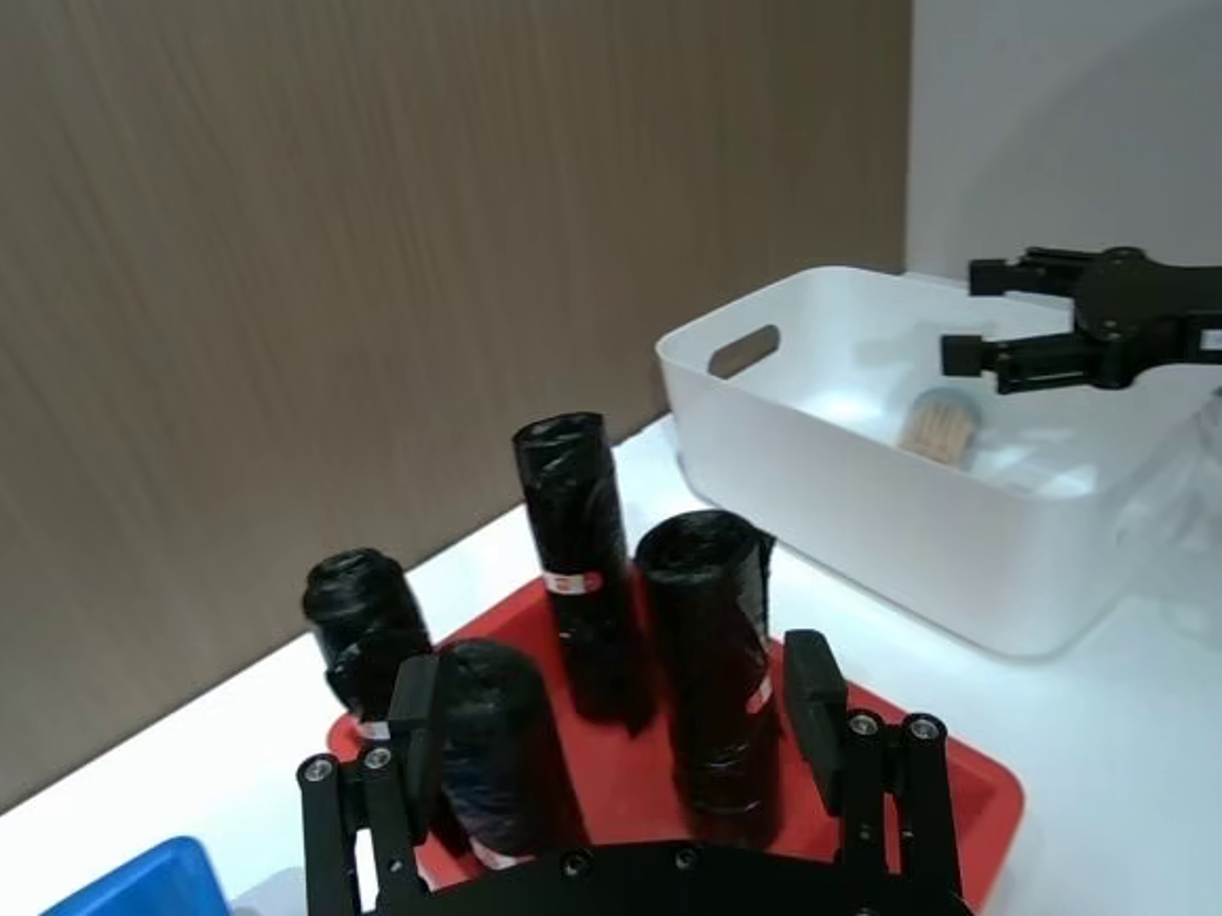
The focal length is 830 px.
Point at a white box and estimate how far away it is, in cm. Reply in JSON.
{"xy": [1009, 547], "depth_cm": 39.7}
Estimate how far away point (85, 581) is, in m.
0.449
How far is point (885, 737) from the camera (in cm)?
15.5
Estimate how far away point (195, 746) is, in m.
0.477
